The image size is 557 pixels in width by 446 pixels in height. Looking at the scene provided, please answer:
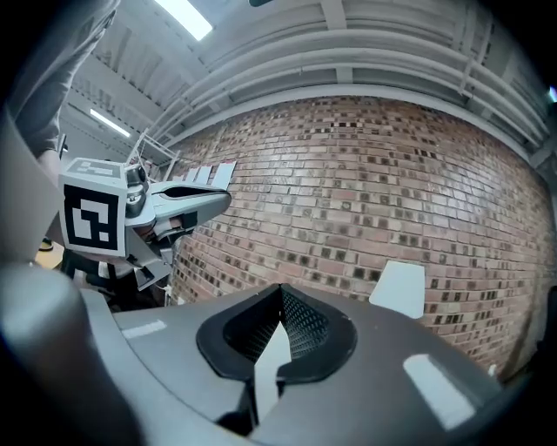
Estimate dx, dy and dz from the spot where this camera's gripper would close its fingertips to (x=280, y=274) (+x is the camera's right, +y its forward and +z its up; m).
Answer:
(0.009, 0.525, -0.219)

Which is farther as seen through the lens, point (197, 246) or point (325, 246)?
point (197, 246)

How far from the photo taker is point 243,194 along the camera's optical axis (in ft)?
2.794

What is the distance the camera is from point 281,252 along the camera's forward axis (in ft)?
2.165

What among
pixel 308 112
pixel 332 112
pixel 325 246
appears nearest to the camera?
pixel 325 246

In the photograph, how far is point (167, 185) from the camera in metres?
0.144

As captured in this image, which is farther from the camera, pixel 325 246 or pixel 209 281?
pixel 209 281

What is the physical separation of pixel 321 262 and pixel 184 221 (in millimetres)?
577

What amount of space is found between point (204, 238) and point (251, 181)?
21.17 inches

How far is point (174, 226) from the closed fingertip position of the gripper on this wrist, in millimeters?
119

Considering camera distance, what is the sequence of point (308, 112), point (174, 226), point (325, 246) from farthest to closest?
point (308, 112) → point (325, 246) → point (174, 226)

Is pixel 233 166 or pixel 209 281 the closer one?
pixel 209 281

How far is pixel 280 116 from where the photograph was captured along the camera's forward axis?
0.949 m

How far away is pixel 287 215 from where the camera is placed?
69.9 centimetres

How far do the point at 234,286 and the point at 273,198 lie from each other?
571mm

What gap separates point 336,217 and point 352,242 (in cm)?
14.0

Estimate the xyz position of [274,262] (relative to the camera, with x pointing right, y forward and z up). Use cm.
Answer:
(-3.0, 65.9, -21.6)

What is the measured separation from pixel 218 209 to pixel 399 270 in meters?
0.529

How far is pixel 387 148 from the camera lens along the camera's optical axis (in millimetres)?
577

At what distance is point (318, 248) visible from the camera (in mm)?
600

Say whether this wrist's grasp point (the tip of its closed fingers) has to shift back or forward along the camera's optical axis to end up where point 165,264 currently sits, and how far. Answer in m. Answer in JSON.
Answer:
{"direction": "forward", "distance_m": 0.031}

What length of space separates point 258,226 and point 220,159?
0.787 m

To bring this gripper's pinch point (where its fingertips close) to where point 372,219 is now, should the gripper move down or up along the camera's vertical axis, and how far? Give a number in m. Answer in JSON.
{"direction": "up", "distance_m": 0.057}

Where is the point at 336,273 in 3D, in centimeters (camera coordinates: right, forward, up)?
(25.3, 54.4, -23.6)

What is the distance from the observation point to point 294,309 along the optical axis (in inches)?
3.10

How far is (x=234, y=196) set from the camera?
0.878 m

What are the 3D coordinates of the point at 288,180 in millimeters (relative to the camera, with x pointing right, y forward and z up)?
(48, 752, 236)
